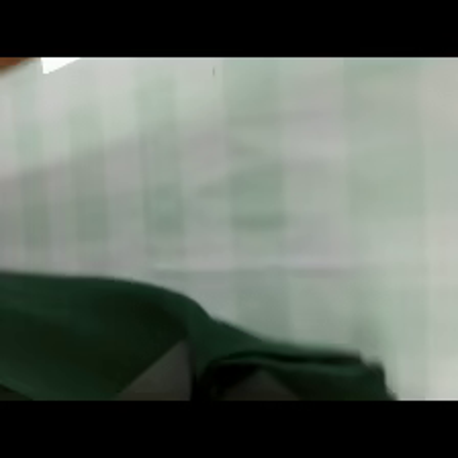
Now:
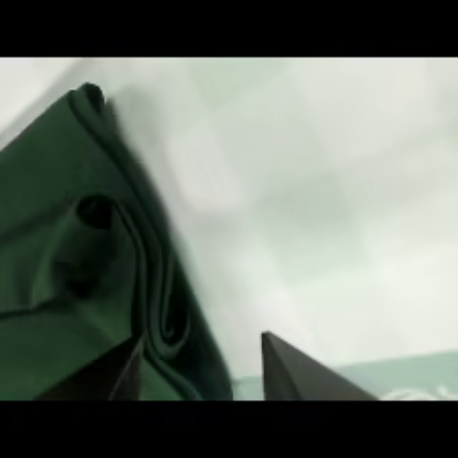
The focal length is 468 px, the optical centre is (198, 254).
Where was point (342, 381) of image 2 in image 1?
on the gripper
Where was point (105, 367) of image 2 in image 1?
on the gripper
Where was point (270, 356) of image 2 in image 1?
on the gripper
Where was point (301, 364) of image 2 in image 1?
on the gripper
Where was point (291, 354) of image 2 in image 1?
on the gripper
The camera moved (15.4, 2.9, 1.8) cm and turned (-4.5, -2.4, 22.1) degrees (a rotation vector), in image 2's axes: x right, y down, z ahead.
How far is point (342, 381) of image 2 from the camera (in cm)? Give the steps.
Same point in image 1: it moves with the camera, so can't triangulate
Estimated depth ≈ 14.5 cm
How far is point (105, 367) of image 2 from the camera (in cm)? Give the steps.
Same point in image 1: it moves with the camera, so can't triangulate
Estimated depth ≈ 15.4 cm
